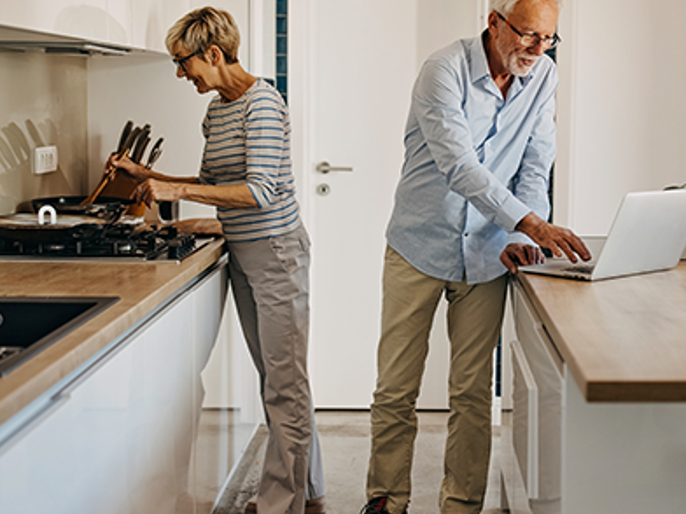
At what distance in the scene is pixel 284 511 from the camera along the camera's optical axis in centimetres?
301

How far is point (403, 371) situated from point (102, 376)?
3.80 feet

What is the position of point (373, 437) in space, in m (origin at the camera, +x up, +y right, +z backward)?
(-0.54, 0.10, -3.07)

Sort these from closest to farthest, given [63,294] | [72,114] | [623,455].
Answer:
[623,455] → [63,294] → [72,114]

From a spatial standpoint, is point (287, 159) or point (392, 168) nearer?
point (287, 159)

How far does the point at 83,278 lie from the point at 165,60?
50.9 inches

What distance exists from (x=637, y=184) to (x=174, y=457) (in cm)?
247

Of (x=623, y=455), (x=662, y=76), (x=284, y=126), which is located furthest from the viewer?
(x=662, y=76)

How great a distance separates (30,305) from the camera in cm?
223

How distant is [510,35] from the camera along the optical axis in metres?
2.65

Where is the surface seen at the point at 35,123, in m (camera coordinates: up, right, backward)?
(0.42, -0.94, -3.23)

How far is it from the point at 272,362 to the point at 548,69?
3.86ft

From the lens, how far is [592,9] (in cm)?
417

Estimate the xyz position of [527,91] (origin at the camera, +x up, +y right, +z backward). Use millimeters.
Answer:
(481, 536, -2864)

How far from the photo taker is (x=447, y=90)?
106 inches

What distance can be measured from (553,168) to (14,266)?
7.37 feet

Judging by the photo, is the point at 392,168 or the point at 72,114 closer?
the point at 72,114

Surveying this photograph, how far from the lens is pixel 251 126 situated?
2.79m

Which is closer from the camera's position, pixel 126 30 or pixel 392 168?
pixel 126 30

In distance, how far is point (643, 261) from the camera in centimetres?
241

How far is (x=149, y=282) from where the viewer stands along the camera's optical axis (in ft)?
8.32

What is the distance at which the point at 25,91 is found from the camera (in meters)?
3.14

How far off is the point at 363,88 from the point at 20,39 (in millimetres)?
1890
